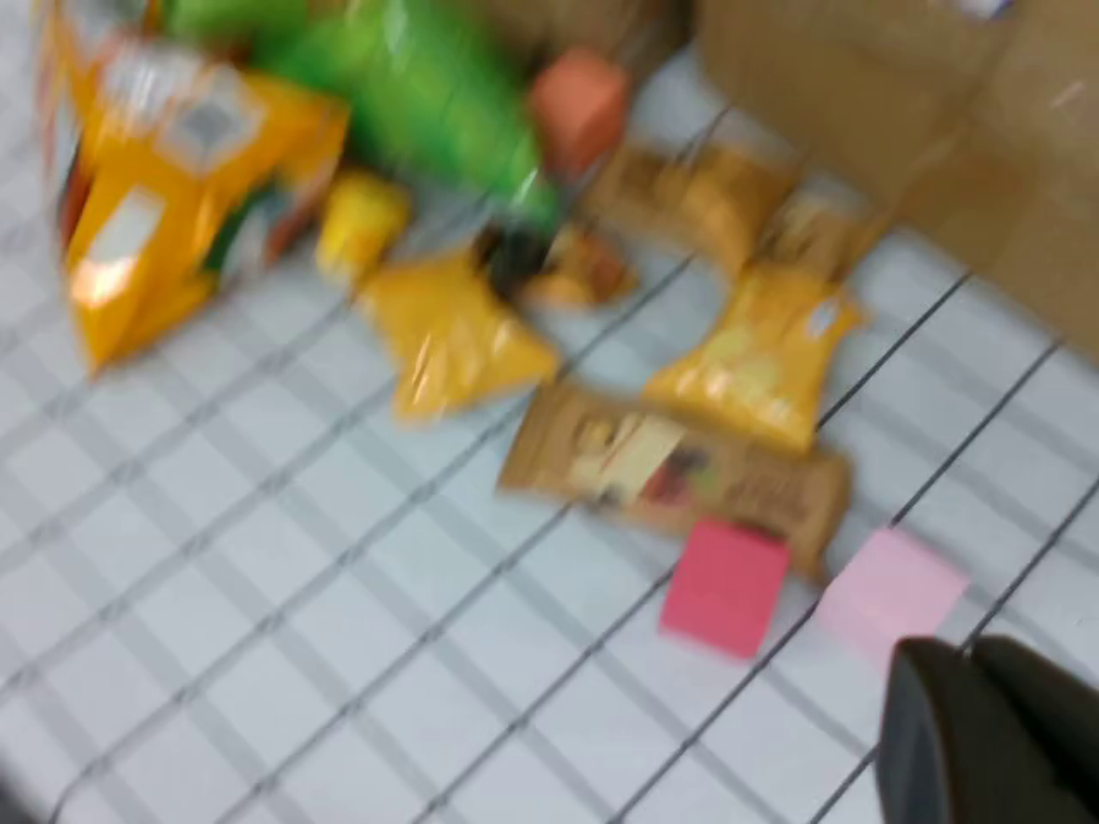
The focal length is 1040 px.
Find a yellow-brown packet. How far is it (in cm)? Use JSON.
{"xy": [655, 467], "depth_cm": 41.5}
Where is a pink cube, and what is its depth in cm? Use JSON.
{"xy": [898, 591], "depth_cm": 36.9}
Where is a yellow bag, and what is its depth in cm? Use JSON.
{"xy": [459, 347], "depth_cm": 44.1}
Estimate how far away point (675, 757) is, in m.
0.382
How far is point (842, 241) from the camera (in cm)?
46.6
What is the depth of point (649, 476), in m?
0.413
